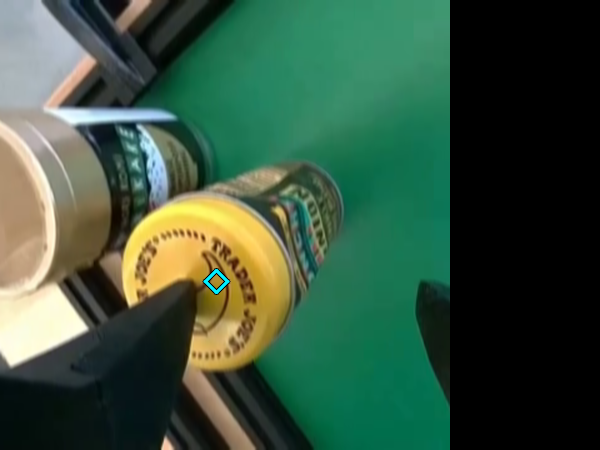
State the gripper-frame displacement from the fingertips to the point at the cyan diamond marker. To touch the point at the cyan diamond marker, the robot must shift its gripper 20 mm to the left, 11 mm up and 10 mm back.
